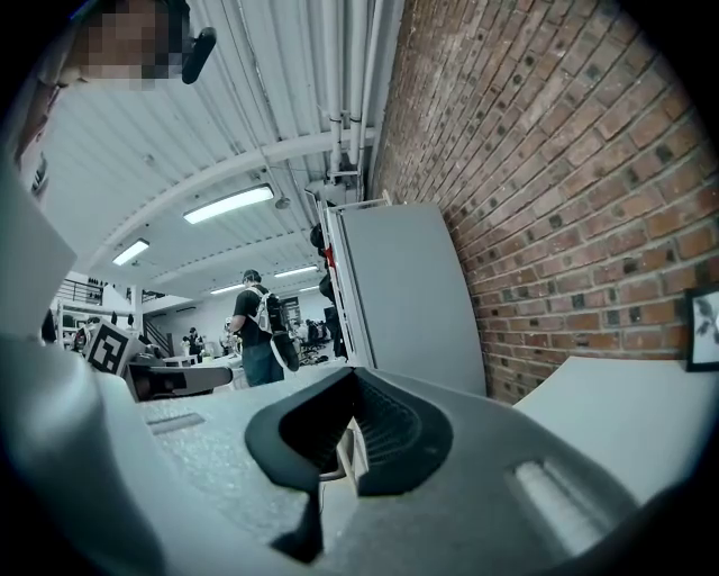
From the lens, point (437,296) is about 66.8 centimetres away.
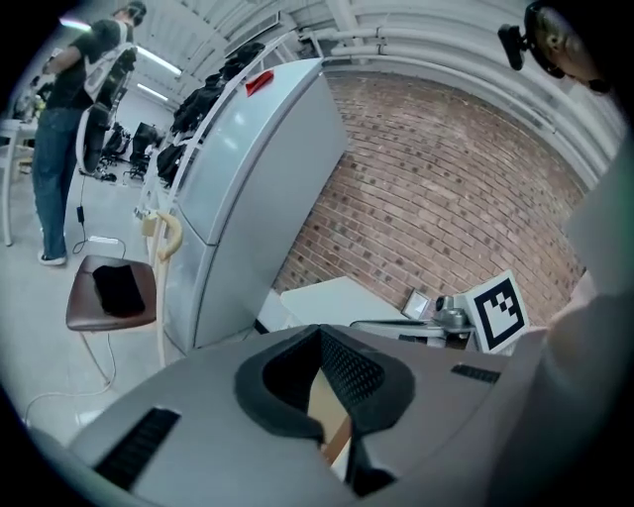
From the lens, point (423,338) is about 11.7 centimetres away.
